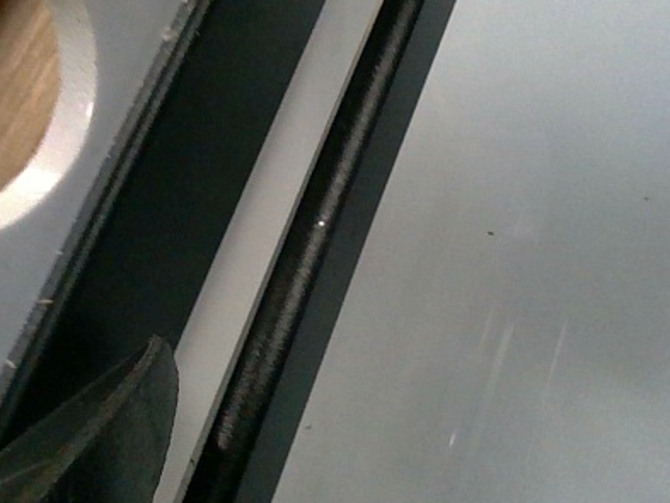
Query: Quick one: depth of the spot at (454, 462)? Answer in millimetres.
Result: That's 244 mm.
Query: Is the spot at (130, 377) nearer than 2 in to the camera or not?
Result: No.
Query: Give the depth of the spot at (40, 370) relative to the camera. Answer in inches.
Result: Approximately 3.5 in.
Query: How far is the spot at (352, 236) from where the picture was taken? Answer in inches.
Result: It's about 4.0 in away.
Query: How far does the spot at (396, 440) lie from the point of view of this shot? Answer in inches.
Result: 10.0 in from the camera.
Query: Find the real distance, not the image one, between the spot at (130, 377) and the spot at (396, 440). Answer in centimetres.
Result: About 17.9 cm apart.
